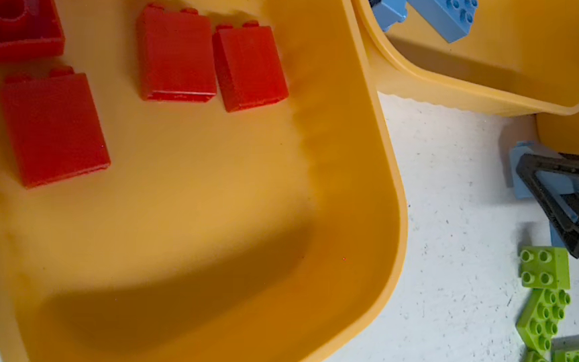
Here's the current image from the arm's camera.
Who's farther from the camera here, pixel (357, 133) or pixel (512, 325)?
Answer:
Pixel (512, 325)
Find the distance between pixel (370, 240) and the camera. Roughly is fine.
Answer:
Approximately 232 mm
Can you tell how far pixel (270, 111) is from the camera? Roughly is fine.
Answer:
Approximately 261 mm
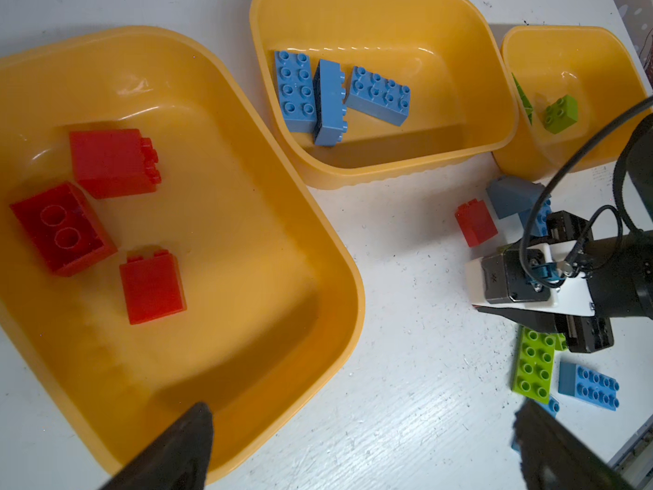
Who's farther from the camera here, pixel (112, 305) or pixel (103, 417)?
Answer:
Pixel (112, 305)
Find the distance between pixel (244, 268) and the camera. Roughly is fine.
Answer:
Approximately 262 mm
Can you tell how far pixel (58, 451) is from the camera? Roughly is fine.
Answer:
Approximately 219 mm
